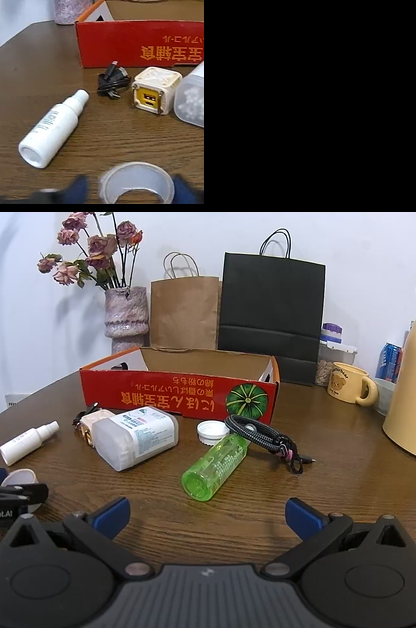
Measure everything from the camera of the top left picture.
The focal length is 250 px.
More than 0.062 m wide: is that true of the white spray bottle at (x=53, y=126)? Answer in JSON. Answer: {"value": false}
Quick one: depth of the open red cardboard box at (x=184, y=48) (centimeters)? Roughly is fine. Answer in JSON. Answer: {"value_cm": 32}
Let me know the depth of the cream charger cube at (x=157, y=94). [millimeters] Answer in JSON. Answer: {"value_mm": 240}
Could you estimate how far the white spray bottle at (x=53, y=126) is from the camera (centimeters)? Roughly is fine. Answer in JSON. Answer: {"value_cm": 20}
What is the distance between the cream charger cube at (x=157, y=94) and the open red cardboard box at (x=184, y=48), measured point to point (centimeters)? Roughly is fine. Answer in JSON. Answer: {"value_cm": 12}
